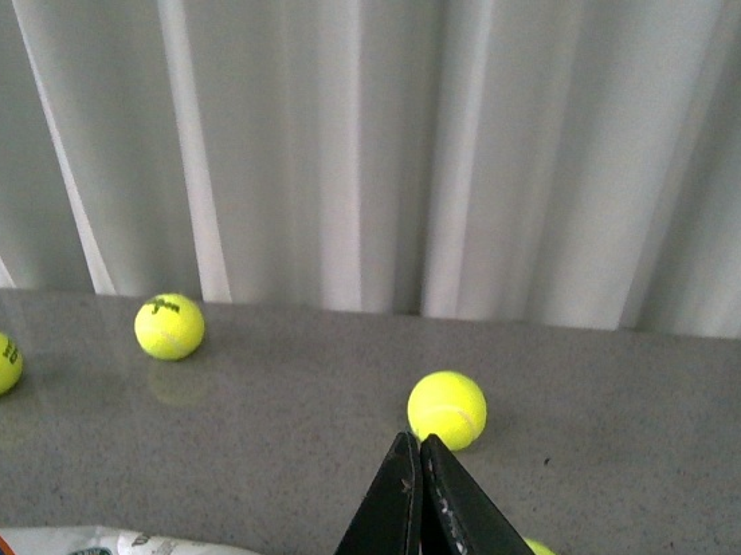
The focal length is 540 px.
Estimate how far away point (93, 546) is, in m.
0.308
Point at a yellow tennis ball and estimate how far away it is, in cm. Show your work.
Pixel: (168, 322)
Edge pixels: (134, 327), (204, 327)
Apparent size = 204 − 134 = 70 px
Real size ≈ 6.9 cm
Distance = focal length × real size ÷ apparent size = 540 × 6.9 ÷ 70 = 53.2 cm
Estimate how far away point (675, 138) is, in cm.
52.9
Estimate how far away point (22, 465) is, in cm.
44.4
